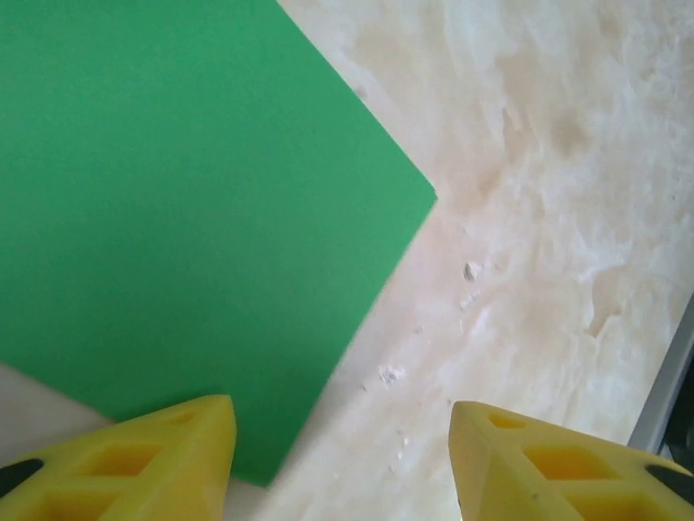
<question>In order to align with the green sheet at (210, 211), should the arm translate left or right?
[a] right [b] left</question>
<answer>b</answer>
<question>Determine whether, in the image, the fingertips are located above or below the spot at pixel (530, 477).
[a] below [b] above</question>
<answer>b</answer>
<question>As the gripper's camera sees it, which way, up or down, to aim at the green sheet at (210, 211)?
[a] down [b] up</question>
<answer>b</answer>
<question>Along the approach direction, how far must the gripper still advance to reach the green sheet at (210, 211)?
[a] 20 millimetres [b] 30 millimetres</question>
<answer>a</answer>
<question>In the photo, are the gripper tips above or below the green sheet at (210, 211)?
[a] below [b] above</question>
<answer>a</answer>
